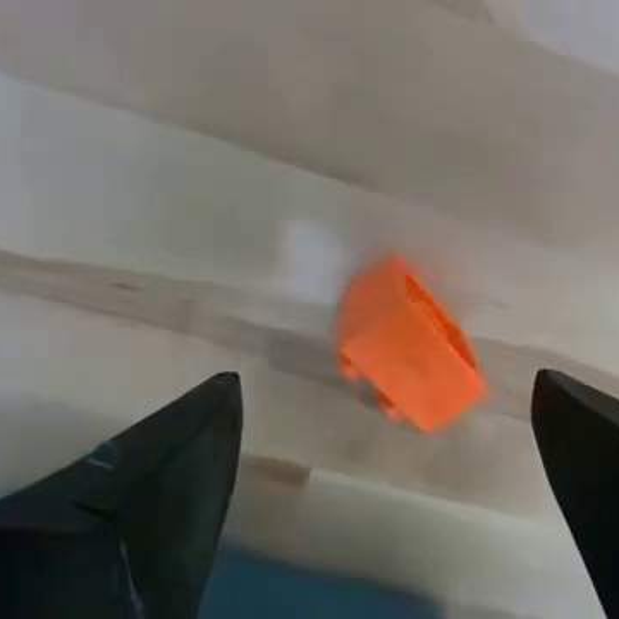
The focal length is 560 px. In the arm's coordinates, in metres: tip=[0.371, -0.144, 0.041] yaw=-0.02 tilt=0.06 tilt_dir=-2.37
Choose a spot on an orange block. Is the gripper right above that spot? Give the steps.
Orange block: at (408, 344)
Spot straight below the gripper: (397, 354)
Offset right in the image ≈ 0.002 m
Offset up in the image ≈ 0.002 m
Image right, in the arm's axes = (cos(yaw), sin(yaw)) = (cos(-0.02), sin(-0.02)) = (1.000, -0.020)
Image up, in the arm's axes = (-sin(yaw), cos(yaw)) = (0.020, 1.000)
Move = offset right · image right + offset up · image up = 0.002 · (1.000, -0.020) + 0.002 · (0.020, 1.000) = (0.002, 0.002) m
Target = tip + move = (0.371, -0.144) + (0.002, 0.002) = (0.373, -0.142) m
Length of the move = √(0.002² + 0.002²) = 0.003 m
Lined up (within 0.02 m)? 0.003 < 0.02, so yes
